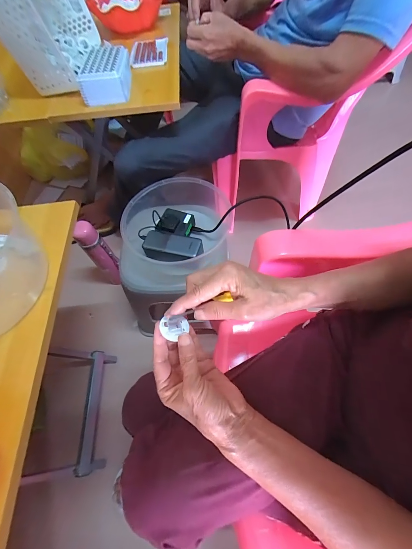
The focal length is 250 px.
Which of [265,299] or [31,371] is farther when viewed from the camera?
[31,371]

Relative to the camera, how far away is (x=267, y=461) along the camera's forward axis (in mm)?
235

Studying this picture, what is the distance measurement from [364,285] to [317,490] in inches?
8.26

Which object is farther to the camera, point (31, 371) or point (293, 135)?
point (293, 135)

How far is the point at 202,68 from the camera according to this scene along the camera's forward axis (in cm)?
81.6

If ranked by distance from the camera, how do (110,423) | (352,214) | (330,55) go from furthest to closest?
1. (352,214)
2. (110,423)
3. (330,55)

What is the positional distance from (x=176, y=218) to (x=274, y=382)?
422 mm

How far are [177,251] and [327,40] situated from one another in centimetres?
54.7

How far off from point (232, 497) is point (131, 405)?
0.587 feet

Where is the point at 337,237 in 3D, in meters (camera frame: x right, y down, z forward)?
(0.194, -0.055, 0.376)

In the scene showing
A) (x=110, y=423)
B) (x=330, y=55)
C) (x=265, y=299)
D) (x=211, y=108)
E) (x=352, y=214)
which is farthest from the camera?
(x=352, y=214)

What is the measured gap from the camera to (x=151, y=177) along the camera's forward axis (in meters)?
0.674

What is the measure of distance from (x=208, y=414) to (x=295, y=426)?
130 millimetres

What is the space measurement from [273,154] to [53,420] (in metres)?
1.006

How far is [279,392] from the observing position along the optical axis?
1.029 ft

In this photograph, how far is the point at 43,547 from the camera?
642 mm

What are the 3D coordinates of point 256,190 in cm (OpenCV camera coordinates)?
(20.2, -33.5, 101.5)

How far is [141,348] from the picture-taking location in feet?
2.782

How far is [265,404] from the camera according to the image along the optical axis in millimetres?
309

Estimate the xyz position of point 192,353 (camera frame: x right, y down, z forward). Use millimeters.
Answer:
(-14, 82, 263)

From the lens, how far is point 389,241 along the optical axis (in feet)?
1.195

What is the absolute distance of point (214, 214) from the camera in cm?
66.6

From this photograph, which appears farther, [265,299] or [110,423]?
[110,423]
